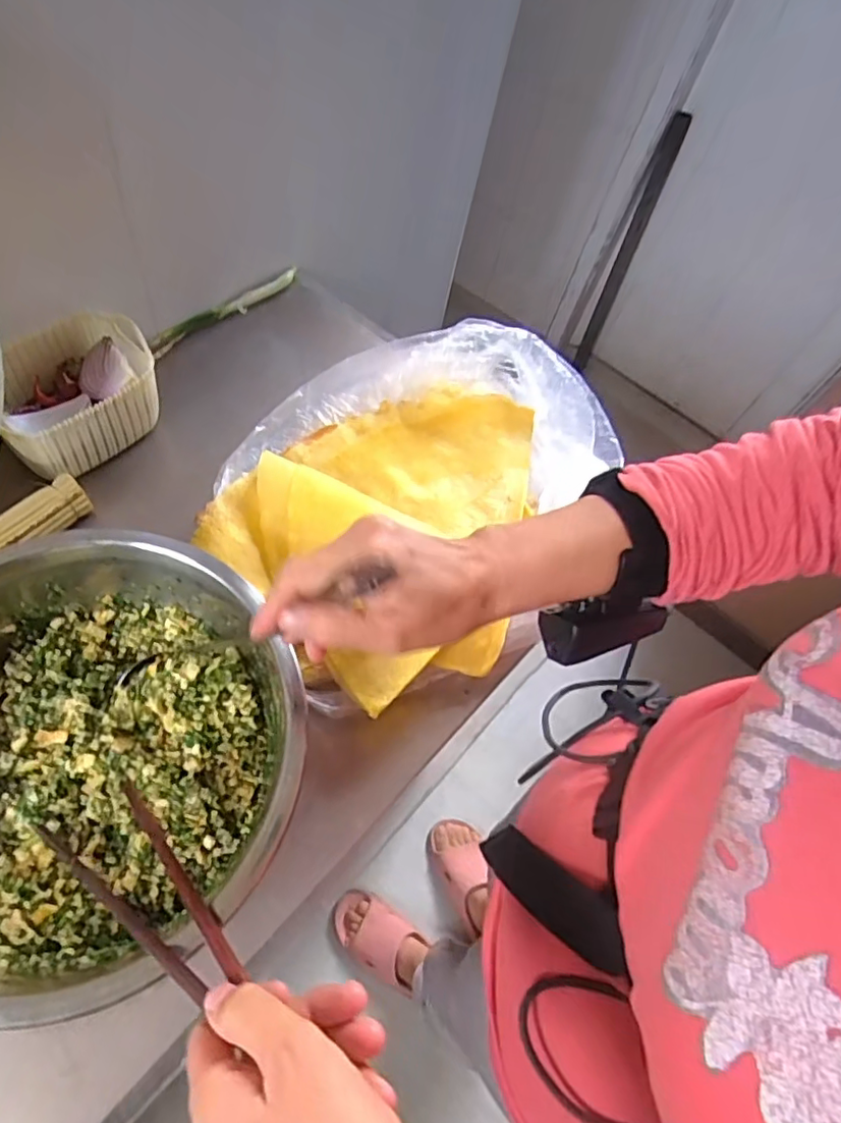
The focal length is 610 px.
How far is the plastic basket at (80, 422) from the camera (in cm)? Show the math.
Edges: (80, 313), (80, 476)
Actual size ~ 15.6 cm
Size in the image = 476 - 313 = 163 px
Distance = focal length * actual size / size in the image = 610 * 15.6 / 163 = 58.4 cm
